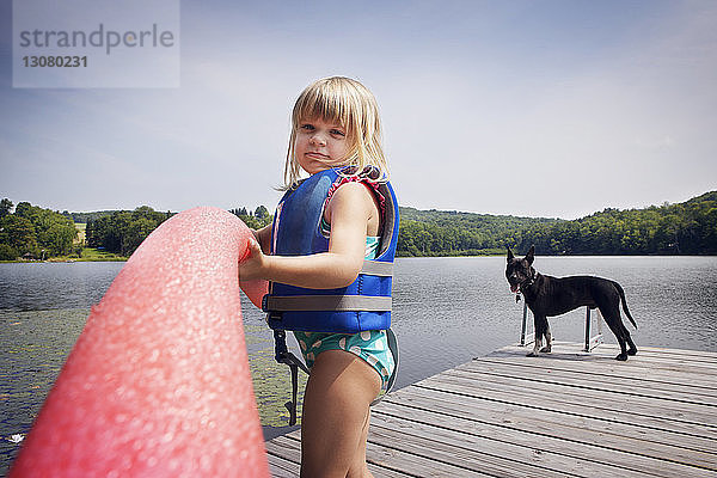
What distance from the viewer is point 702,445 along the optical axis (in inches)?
130

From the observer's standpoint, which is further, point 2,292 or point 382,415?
point 2,292

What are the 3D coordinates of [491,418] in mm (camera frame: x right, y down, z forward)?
(980, 1323, 3809)

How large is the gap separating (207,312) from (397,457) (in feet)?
9.19

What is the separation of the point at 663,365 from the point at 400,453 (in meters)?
3.93

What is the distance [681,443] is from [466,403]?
1.48 m

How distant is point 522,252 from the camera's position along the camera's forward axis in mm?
58125

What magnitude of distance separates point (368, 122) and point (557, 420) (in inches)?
126

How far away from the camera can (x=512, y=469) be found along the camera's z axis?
2.92 metres

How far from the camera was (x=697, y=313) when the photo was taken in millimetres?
23656

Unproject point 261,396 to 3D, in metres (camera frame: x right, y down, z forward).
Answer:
(-1.55, 2.50, 8.25)

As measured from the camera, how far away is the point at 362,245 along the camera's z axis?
3.72 ft

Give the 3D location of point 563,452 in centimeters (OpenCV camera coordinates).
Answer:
(126, 131, 317)

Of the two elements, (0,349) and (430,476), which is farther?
(0,349)

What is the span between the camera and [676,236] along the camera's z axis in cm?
5041

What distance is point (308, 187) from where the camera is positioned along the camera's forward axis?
1.31 metres

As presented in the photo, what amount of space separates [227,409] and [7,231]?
57.1 m

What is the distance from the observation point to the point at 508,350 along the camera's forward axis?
641cm

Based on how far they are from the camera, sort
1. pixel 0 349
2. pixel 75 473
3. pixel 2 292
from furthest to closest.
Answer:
pixel 2 292 > pixel 0 349 > pixel 75 473

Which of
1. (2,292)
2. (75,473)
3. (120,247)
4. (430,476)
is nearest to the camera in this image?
(75,473)

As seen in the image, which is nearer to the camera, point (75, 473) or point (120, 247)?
point (75, 473)

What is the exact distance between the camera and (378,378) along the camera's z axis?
1.31m

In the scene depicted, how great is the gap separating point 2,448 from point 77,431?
9410 mm
